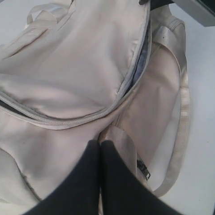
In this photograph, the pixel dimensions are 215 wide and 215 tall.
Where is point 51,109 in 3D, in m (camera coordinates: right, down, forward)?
(-0.055, 0.002, 0.216)

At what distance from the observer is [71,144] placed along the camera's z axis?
0.647ft

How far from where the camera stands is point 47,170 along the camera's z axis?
185mm

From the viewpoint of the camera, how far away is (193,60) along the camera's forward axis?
21.33 inches

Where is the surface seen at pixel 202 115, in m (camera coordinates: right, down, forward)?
(0.184, 0.015, 0.441)

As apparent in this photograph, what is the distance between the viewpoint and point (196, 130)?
1.380 ft

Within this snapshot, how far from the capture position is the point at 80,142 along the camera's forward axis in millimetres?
198

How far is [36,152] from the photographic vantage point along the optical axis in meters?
0.190

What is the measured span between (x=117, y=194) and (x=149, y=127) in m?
0.243

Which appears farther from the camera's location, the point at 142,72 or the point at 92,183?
the point at 142,72

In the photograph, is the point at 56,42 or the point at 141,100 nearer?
the point at 141,100

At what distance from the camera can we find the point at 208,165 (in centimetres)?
37.8

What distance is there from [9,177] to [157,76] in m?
0.238

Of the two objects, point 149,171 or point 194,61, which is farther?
point 194,61

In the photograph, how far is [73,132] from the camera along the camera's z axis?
0.667ft

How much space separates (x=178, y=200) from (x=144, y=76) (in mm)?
194

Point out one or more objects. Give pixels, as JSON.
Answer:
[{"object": "webbing strap", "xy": [121, 139]}]
